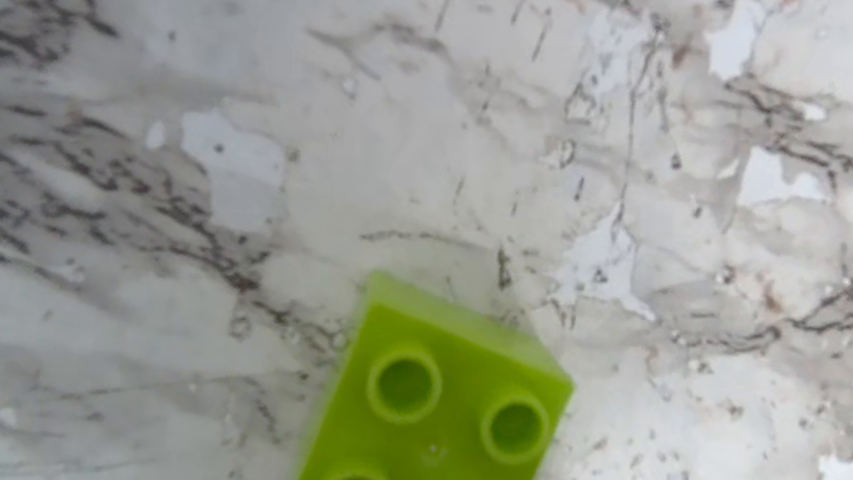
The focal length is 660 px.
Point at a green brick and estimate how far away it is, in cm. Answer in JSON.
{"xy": [434, 431], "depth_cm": 8.9}
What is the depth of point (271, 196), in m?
0.099
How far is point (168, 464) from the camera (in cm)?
10.2
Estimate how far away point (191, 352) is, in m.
0.100
